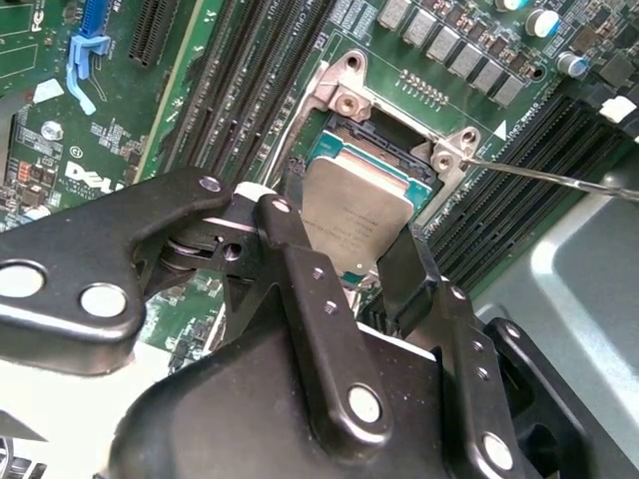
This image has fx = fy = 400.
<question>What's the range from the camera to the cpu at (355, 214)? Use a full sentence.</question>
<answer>The camera sees the cpu at (355, 214) at a depth of 6.0 inches.</answer>
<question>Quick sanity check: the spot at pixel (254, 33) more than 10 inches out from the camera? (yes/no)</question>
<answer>no</answer>
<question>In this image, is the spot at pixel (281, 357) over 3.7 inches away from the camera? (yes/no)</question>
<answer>no</answer>
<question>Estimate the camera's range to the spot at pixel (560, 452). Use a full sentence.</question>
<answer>The spot at pixel (560, 452) sits 3.6 inches from the camera.</answer>
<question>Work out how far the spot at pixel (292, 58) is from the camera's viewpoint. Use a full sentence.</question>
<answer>From the lens, the spot at pixel (292, 58) is about 5.6 inches away.</answer>
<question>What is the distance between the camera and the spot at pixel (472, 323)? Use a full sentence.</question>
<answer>The spot at pixel (472, 323) is at a depth of 4.3 inches.</answer>
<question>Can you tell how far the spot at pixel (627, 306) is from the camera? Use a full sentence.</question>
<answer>The camera sees the spot at pixel (627, 306) at a depth of 5.7 inches.</answer>
